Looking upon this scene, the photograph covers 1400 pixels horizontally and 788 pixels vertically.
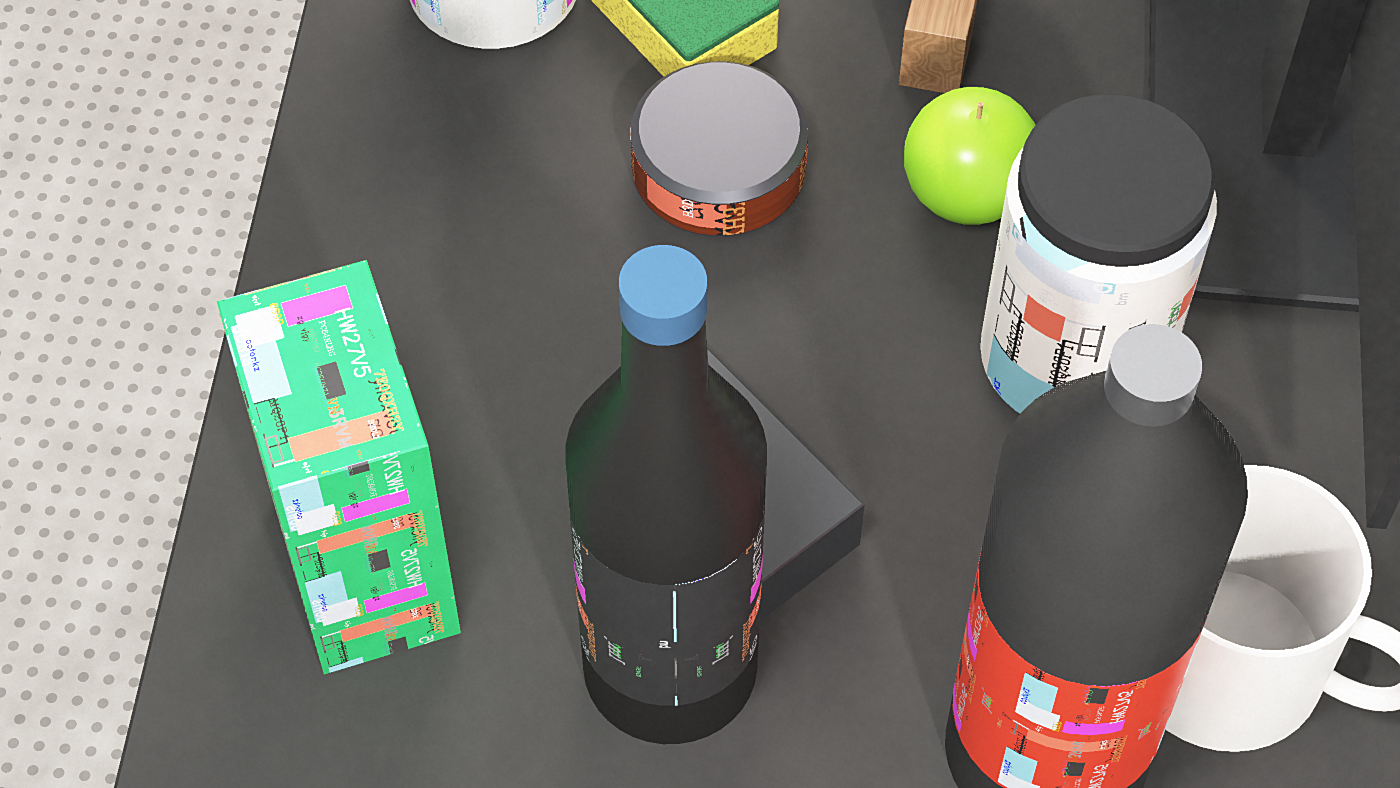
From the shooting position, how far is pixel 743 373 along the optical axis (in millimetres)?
1225

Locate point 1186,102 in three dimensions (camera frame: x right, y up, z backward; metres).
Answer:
(0.239, 0.143, -1.295)

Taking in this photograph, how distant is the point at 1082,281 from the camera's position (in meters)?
1.100

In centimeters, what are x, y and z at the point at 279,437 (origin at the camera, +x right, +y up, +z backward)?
(-16.2, -1.7, -101.6)

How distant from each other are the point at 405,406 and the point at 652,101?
0.970ft

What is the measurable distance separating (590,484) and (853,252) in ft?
1.074

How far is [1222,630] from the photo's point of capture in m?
1.152

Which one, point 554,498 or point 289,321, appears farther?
point 554,498

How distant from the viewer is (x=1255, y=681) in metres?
1.067

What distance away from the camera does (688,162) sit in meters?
1.245

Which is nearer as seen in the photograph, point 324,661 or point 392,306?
point 324,661

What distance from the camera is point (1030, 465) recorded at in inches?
35.95

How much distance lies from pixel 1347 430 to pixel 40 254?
1.380 meters

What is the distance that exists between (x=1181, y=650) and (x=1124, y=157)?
0.774 feet

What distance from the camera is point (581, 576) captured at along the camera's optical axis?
104.0 centimetres

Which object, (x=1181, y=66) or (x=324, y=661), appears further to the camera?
(x=1181, y=66)

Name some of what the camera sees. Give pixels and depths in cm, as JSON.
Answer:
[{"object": "bottle", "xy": [1095, 573], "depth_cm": 90.5}, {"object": "mug", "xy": [1282, 605], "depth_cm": 115.9}]

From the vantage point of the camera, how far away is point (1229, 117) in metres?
1.290
